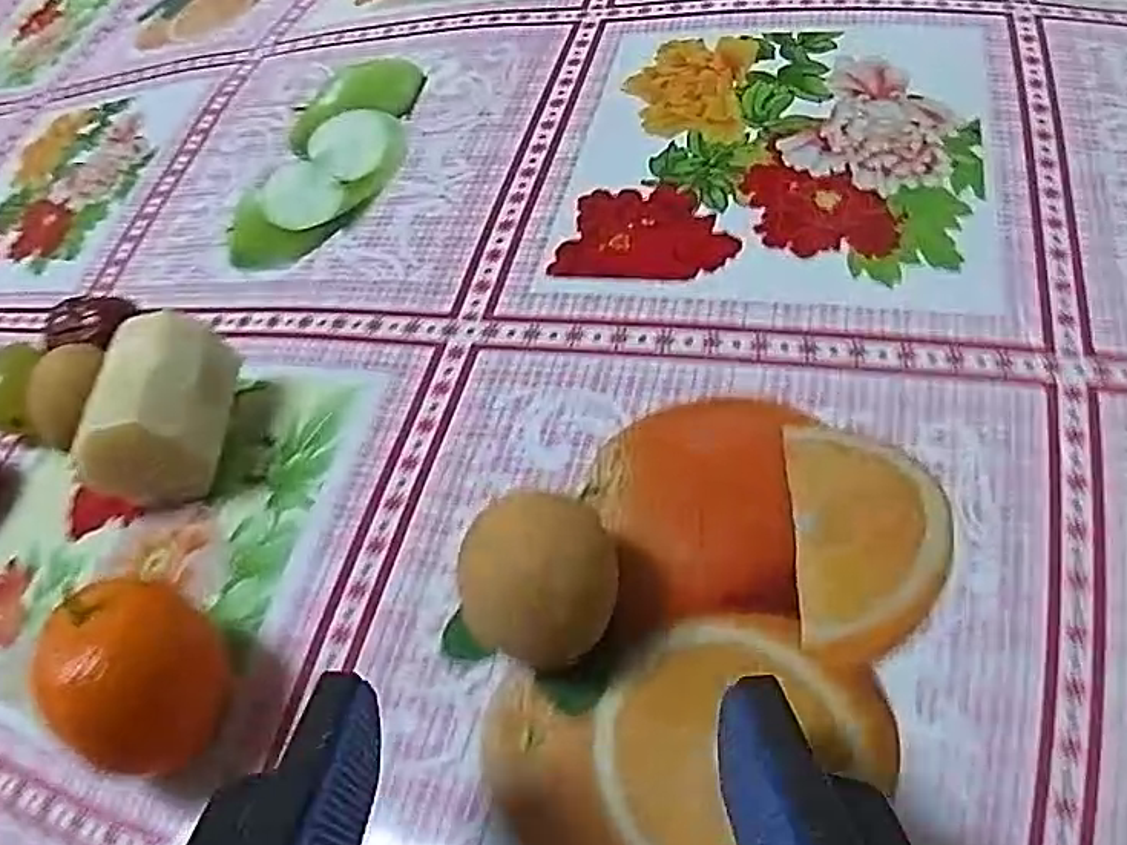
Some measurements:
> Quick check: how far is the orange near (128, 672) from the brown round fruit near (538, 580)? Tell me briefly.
Approximately 6.9 centimetres.
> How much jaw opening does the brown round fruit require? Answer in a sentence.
My estimate is 2.5 centimetres.
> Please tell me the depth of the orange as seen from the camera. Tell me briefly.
Somewhere near 14.0 centimetres.
